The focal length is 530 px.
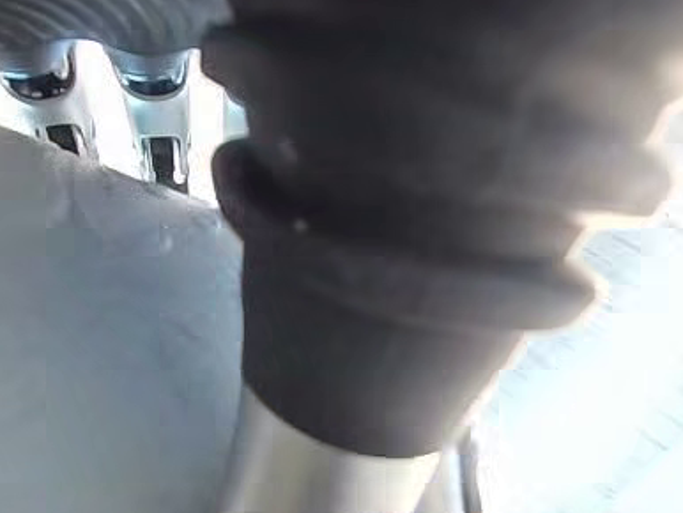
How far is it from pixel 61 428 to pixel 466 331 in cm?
5.8

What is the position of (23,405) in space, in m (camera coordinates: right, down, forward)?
(-0.047, 0.022, 0.075)

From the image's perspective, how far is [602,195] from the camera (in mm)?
61

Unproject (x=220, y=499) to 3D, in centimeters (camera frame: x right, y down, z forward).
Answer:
(-1.8, 3.6, 7.8)

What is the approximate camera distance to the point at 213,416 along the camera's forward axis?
0.08 metres

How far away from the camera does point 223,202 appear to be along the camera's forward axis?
61mm

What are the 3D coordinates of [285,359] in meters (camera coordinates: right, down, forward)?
(-0.007, 0.012, 0.063)

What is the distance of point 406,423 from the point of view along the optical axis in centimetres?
6.7

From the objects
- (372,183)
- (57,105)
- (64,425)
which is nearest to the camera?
(372,183)

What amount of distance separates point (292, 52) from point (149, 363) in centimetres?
5.6

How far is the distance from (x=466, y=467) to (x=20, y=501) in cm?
6.5

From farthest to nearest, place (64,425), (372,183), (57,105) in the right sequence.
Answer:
(57,105)
(64,425)
(372,183)

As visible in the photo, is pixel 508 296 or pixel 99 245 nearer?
pixel 508 296

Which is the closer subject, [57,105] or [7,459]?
[7,459]

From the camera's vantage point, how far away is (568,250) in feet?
0.21

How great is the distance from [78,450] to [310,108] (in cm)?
5.9

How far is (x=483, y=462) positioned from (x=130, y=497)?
2.04 inches

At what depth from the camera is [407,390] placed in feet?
0.21

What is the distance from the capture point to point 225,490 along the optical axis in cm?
7.7

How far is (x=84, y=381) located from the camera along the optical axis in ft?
0.26

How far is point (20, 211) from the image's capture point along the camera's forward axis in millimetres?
87

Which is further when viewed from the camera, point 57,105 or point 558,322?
point 57,105

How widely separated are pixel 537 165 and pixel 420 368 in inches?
1.00
